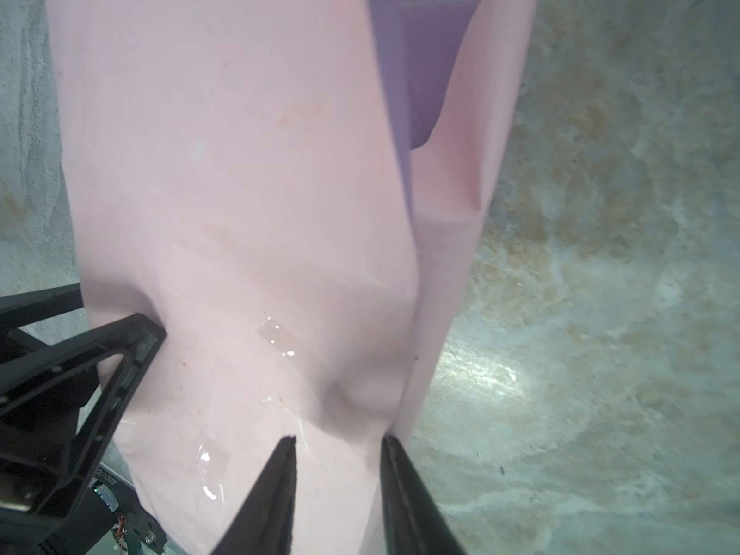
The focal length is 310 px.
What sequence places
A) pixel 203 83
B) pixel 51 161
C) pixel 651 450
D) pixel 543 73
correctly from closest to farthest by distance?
pixel 203 83, pixel 543 73, pixel 651 450, pixel 51 161

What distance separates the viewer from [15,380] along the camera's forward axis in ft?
0.30

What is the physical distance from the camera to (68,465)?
110 mm

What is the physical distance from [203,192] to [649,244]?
0.15 meters

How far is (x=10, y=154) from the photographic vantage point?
0.25 meters

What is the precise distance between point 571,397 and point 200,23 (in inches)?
7.19

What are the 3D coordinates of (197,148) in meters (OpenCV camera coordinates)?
(-0.042, -0.030, 0.072)

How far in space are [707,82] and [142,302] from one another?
0.671 feet

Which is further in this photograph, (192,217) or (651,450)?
(651,450)

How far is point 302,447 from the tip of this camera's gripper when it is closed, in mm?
24

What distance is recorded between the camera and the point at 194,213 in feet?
0.27

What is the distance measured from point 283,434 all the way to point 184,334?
2.02 inches

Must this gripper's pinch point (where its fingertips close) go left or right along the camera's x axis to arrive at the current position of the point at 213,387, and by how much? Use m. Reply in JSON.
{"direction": "left", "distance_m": 0.050}

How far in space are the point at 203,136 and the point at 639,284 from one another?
0.512ft

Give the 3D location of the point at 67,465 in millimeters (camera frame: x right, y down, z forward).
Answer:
(-118, 69, 110)

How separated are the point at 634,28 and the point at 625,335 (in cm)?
10.1

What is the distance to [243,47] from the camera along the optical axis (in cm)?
6.1

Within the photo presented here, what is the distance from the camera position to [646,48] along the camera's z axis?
4.27 inches

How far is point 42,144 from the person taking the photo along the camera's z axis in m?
0.23

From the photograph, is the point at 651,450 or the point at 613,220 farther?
the point at 651,450

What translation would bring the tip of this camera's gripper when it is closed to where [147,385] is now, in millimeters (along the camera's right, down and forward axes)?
(-89, -5, 37)

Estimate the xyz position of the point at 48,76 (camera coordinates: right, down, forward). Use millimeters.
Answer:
(-235, -139, 204)

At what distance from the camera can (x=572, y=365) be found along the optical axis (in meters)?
0.14

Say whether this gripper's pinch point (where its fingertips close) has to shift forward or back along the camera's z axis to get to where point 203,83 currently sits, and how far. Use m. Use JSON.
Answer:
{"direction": "back", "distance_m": 0.027}

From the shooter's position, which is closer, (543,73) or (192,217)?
(192,217)

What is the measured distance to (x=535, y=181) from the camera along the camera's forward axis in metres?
0.13

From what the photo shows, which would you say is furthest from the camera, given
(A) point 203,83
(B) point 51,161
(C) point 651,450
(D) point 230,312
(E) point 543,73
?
(B) point 51,161
